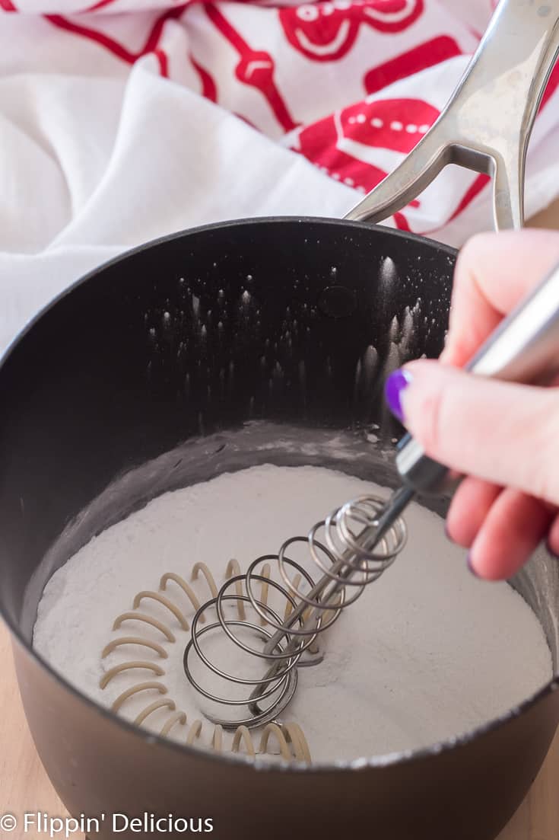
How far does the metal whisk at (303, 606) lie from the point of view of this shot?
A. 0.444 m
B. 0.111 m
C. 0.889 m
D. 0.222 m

A. 0.444 m

